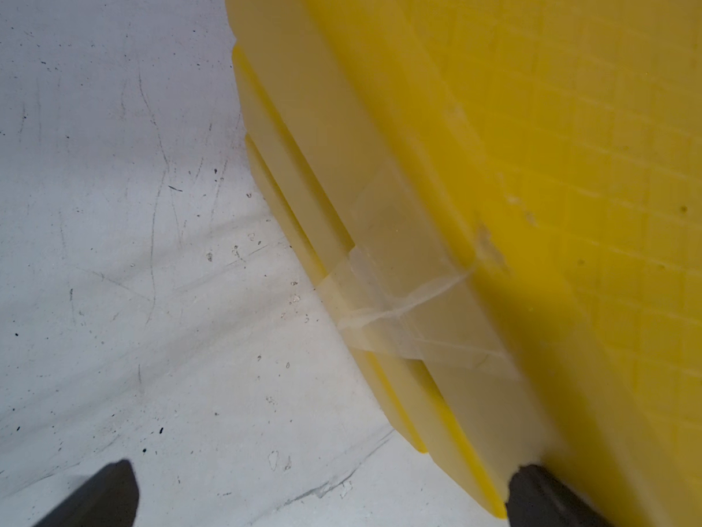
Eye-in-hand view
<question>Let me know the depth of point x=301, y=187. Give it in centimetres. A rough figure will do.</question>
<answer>About 15 centimetres</answer>
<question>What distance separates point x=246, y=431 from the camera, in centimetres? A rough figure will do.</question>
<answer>About 27 centimetres</answer>
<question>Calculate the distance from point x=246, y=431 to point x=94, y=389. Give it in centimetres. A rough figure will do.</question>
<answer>About 11 centimetres</answer>
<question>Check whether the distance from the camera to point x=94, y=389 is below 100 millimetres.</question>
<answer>No</answer>
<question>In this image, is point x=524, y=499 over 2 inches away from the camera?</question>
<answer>Yes</answer>
